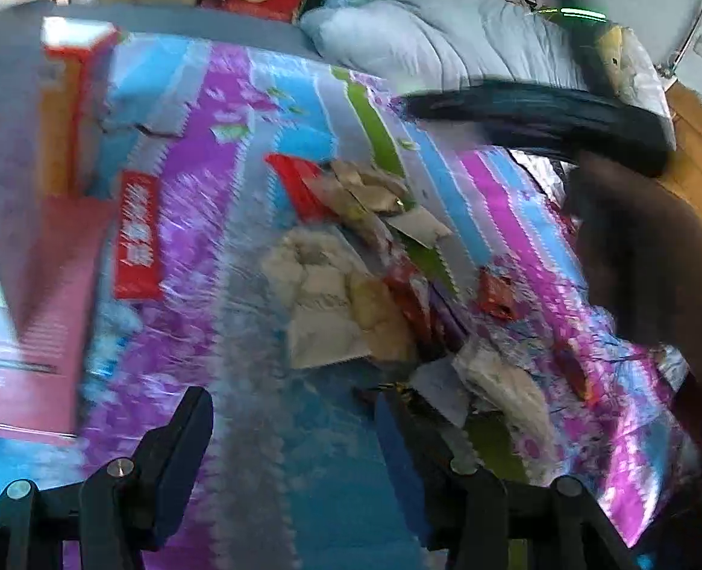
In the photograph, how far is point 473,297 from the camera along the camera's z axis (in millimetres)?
354

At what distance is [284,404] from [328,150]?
332mm

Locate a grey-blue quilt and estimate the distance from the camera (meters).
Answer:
(451, 33), 0.767 meters

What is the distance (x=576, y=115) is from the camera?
0.473 ft

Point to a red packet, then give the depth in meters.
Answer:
[137, 237], 0.220 meters

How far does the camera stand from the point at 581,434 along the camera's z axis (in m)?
0.289

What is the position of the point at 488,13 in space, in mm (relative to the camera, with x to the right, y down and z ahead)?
(418, -759, 782)

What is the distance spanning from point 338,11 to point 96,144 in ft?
2.436

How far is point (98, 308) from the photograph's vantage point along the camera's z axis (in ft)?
0.588

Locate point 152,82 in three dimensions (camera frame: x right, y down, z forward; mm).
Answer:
(-259, -283, 396)

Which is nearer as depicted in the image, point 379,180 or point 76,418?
point 76,418

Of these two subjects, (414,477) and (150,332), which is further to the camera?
(150,332)

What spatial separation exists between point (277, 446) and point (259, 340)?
6.8 cm

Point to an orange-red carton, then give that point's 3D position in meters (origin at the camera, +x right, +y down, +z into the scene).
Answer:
(71, 105), at (-0.168, -0.117, 0.160)

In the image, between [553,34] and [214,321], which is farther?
[553,34]

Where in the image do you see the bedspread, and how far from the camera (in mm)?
[239,237], 272 mm

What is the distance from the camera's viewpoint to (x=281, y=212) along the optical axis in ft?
1.026

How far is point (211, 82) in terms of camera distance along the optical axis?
1.481ft

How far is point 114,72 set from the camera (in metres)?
0.387

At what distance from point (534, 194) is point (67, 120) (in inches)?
29.07

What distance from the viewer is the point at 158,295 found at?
207 mm
